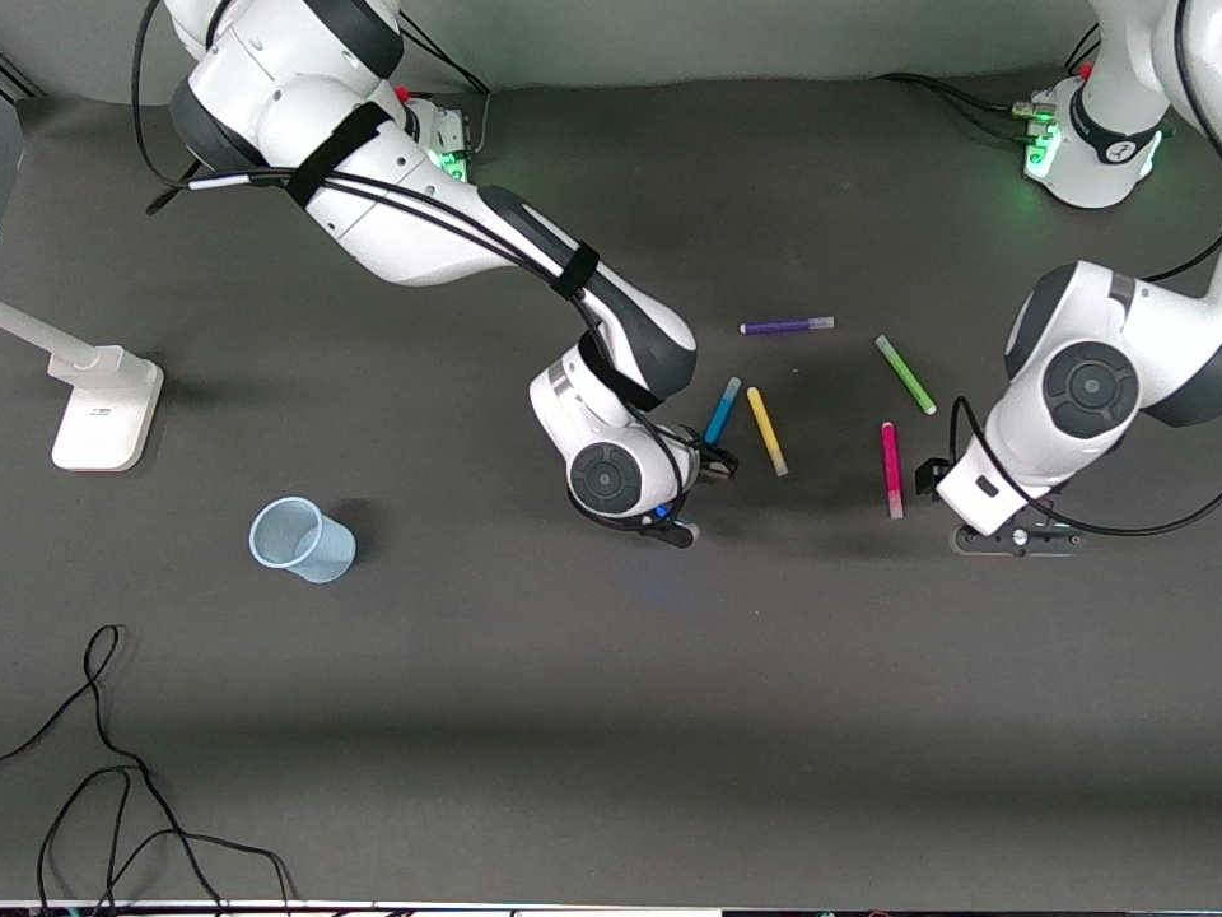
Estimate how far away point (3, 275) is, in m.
1.277
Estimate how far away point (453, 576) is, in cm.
107.4
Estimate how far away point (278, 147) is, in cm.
64.8
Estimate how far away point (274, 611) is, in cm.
106.2
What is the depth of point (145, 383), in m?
1.183
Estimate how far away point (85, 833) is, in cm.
98.0
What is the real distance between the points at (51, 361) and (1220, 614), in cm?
156.2
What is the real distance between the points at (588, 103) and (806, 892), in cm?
117.3
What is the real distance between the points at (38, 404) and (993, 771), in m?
1.390
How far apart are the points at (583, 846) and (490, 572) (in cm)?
35.1
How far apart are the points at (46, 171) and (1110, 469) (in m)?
1.692
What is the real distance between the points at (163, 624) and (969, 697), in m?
1.020
